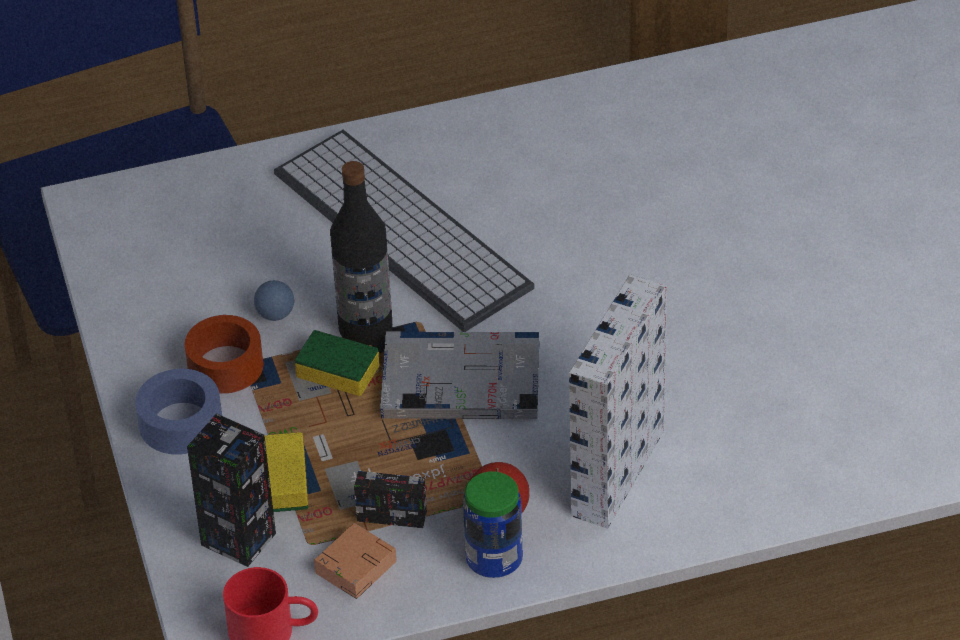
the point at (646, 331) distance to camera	4.11 metres.
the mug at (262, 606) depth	4.14 metres.
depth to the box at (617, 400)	4.08 metres.
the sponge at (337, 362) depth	4.39 metres.
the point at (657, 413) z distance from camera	4.27 metres.
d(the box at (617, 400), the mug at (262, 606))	0.53 metres.
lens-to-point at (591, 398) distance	4.05 metres.
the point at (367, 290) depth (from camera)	4.38 metres.
